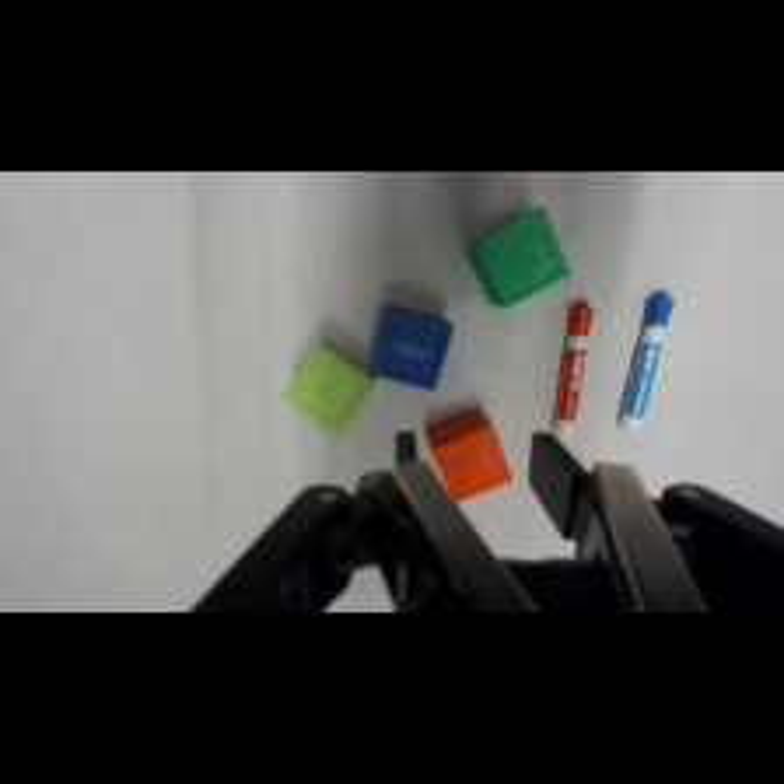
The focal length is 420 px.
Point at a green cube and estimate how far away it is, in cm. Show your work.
Location: (526, 257)
Edge pixels: (505, 229), (536, 292)
Span in the image = √((536 - 505)² + (292 - 229)²) = 70 px
True span ≈ 5.4 cm
Distance from the camera = focal length × true span / span in the image = 420 × 5.4 / 70 = 32.4 cm
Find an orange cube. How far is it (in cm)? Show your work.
Location: (467, 449)
Edge pixels: (456, 423), (482, 491)
Span in the image = √((482 - 456)² + (491 - 423)²) = 73 px
True span ≈ 6.5 cm
Distance from the camera = focal length × true span / span in the image = 420 × 6.5 / 73 = 37.4 cm
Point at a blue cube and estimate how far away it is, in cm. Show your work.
Location: (411, 348)
Edge pixels: (403, 383), (420, 315)
Span in the image = √((420 - 403)² + (383 - 315)²) = 70 px
True span ≈ 5.6 cm
Distance from the camera = focal length × true span / span in the image = 420 × 5.6 / 70 = 33.6 cm
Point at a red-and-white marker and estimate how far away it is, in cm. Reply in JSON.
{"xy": [582, 320], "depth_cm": 37.6}
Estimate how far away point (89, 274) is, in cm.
36.9
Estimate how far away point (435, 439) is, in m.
0.383
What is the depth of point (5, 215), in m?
0.356
